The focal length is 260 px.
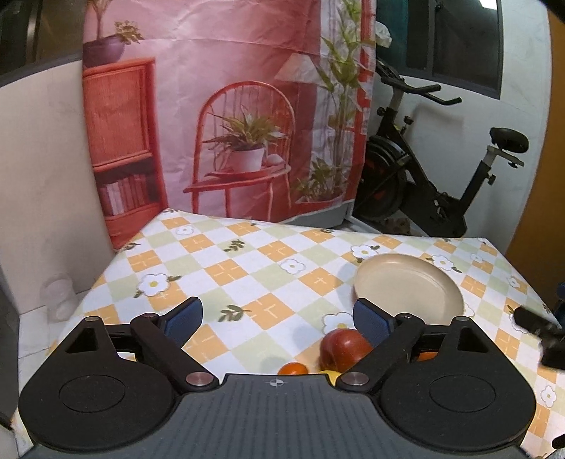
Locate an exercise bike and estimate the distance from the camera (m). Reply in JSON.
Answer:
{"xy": [416, 174], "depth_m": 1.200}

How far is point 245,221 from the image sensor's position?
1.943 ft

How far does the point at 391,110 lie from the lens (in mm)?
1191

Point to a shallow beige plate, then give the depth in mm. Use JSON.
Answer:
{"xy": [410, 287], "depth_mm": 407}

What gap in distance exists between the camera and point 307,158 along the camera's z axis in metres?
1.105

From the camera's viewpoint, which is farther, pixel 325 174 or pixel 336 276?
pixel 325 174

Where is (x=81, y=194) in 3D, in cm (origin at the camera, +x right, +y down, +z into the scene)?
(-76.0, -17.5, 81.0)

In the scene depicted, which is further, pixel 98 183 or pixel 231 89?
pixel 231 89

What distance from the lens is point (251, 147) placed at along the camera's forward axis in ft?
2.989

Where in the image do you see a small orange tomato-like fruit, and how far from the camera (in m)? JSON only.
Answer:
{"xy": [292, 369], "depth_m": 0.253}

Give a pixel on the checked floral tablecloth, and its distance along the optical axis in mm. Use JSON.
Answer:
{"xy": [225, 261], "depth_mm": 460}

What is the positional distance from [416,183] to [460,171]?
12.81 inches

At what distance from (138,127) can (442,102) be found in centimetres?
145.9

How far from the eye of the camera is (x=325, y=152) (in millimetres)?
1153

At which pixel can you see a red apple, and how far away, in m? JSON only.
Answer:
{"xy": [343, 349], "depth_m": 0.252}

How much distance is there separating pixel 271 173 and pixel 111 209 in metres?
0.612

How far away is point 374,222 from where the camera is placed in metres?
1.531

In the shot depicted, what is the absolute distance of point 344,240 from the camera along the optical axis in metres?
0.543

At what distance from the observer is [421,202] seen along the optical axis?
1.233 m

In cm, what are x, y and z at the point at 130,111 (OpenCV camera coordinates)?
(-40.8, -35.4, 58.8)

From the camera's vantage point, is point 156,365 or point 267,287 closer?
point 156,365

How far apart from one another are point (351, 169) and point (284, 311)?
3.666ft
